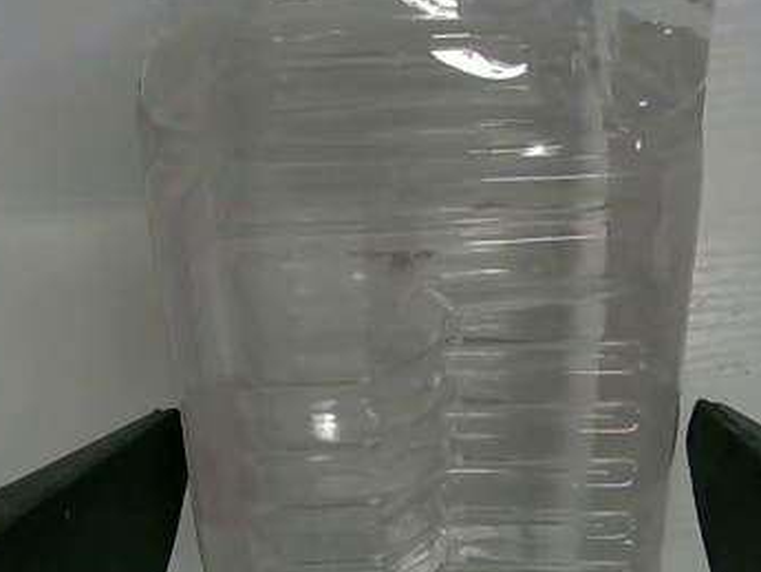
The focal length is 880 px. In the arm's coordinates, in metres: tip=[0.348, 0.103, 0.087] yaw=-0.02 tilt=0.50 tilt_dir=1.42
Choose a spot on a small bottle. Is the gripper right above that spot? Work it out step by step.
Small bottle: at (426, 62)
Going straight down, the gripper lands at: (430, 348)
Error right in the image ≈ 0.001 m
Error up in the image ≈ 0.056 m
Image right, in the arm's axes = (cos(yaw), sin(yaw)) = (cos(-0.02), sin(-0.02)) = (1.000, -0.020)
Image up, in the arm's axes = (-sin(yaw), cos(yaw)) = (0.020, 1.000)
Move = error right · image right + error up · image up = 0.001 · (1.000, -0.020) + 0.056 · (0.020, 1.000) = (0.002, 0.056) m
New position = tip + move = (0.348, 0.103) + (0.002, 0.056) = (0.350, 0.159) m
Distance to move = √(0.002² + 0.056²) = 0.056 m
Lined up (within 0.02 m)? 0.056 ≥ 0.02, so no
